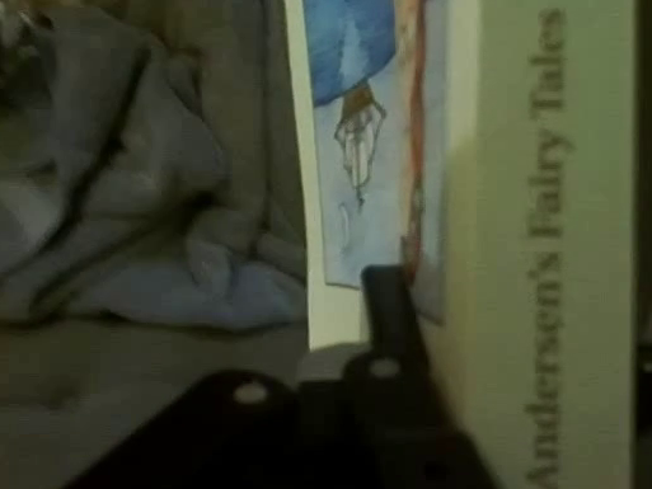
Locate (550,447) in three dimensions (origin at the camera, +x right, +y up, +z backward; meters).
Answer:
(0.028, -0.025, -0.117)

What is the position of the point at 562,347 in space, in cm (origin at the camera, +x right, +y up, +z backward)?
(2.9, -1.2, -11.5)

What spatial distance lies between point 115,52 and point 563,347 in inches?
33.36

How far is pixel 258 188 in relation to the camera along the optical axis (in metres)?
0.872

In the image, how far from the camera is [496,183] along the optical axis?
11.3 centimetres

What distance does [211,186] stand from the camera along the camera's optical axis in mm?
882

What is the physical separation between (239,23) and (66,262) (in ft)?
0.918

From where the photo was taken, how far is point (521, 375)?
0.116 meters

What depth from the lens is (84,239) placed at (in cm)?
88.6

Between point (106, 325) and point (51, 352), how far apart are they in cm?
5.5

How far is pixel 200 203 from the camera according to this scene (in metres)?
0.904

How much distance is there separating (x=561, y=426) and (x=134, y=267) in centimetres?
80.0

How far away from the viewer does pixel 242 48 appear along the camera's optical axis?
856mm

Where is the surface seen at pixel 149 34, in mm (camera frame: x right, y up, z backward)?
(-179, 213, -933)

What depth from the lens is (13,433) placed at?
82.0 centimetres

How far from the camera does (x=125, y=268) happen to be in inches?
35.03
